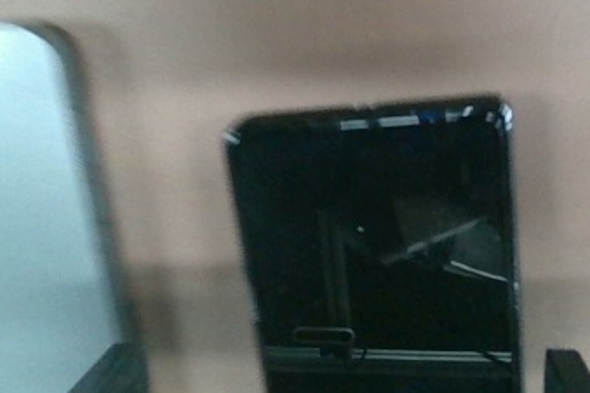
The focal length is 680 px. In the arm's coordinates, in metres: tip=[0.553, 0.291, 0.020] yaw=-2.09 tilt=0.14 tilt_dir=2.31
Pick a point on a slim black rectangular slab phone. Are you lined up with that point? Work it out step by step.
Slim black rectangular slab phone: at (378, 291)
Going straight down, the gripper lands at: (355, 349)
Offset right in the picture ≈ 0.006 m
Offset up in the picture ≈ 0.017 m
Picture right, in the arm's axes = (cos(yaw), sin(yaw)) = (cos(-2.09), sin(-2.09)) = (-0.496, -0.868)
Picture up, in the arm's axes = (-sin(yaw), cos(yaw)) = (0.868, -0.496)
Move = offset right · picture right + offset up · picture up = 0.006 · (-0.496, -0.868) + 0.017 · (0.868, -0.496) = (0.012, -0.014) m
Target = tip + move = (0.553, 0.291) + (0.012, -0.014) = (0.565, 0.277) m
Distance to move = √(0.012² + (-0.014)²) = 0.018 m
Lined up (within 0.02 m)? 0.018 < 0.02, so yes
